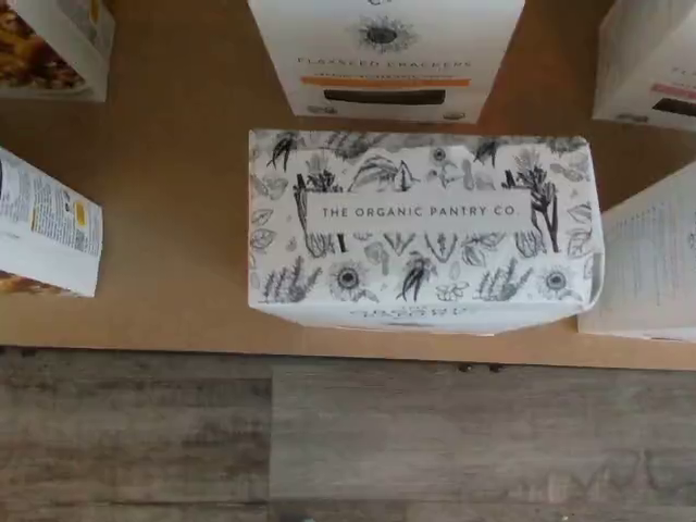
Quick one: depth of point (406, 381)? Tell me briefly.
=> About 47.5 centimeters.
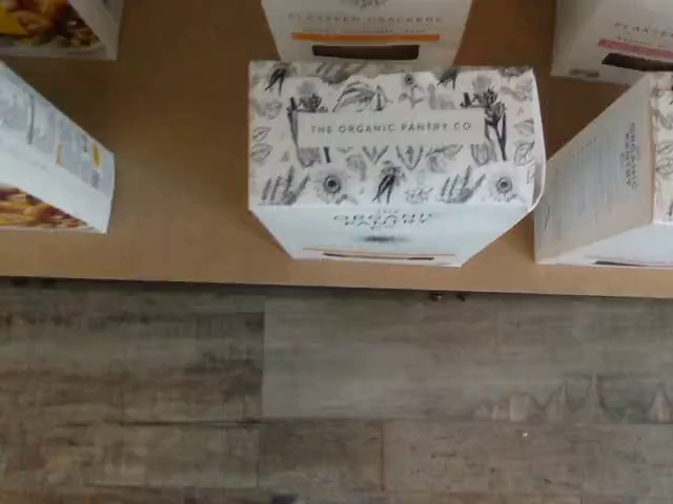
Quick one: depth of point (338, 368)? Tell me briefly.
=> About 50.7 centimeters.
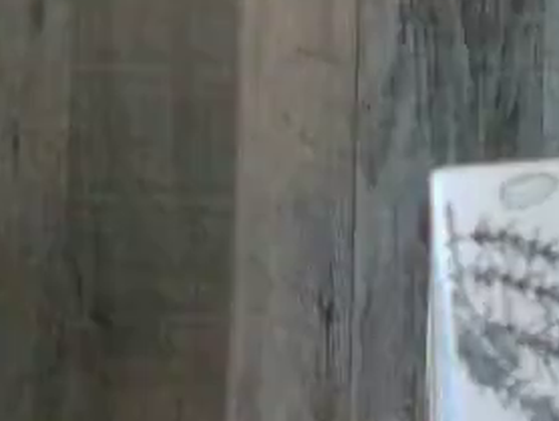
Quick one: depth of point (553, 7)? Tell me briefly.
=> About 45.8 centimeters.
